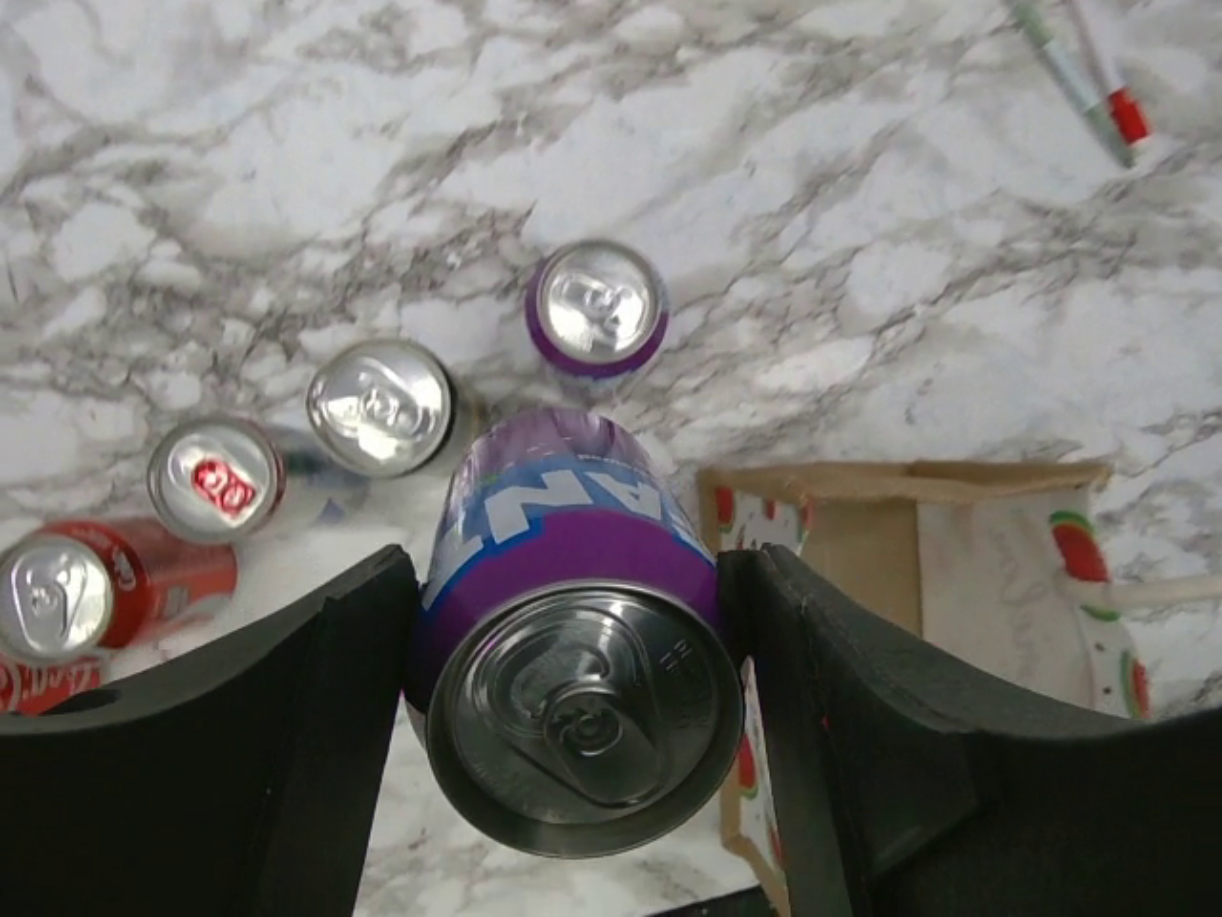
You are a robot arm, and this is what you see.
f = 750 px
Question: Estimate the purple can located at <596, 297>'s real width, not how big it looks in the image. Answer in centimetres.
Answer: 6.1 centimetres

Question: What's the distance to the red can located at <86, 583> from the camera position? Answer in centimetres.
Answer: 30.7 centimetres

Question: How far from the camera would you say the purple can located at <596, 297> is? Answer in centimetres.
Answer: 32.6 centimetres

